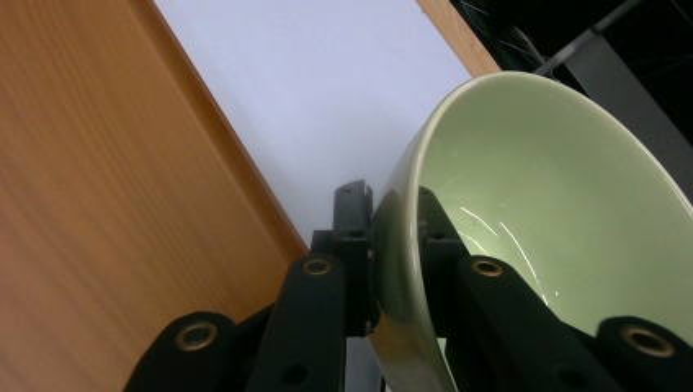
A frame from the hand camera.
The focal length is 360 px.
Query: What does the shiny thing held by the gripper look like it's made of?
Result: Glazed ceramic
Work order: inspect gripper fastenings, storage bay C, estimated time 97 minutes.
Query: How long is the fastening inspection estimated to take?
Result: 97 minutes
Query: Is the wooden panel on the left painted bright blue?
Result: No, it's an orange-brown wood colour.
Query: Please report the distance between the lens and the surface at x=634, y=89.
Result: 1509 millimetres
Query: Would you say the bowl at x=538, y=188 or the surface at x=401, y=242 is farther from the camera?
Result: The bowl at x=538, y=188
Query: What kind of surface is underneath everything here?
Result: There is a plain white surface next to an orange-brown wooden panel.
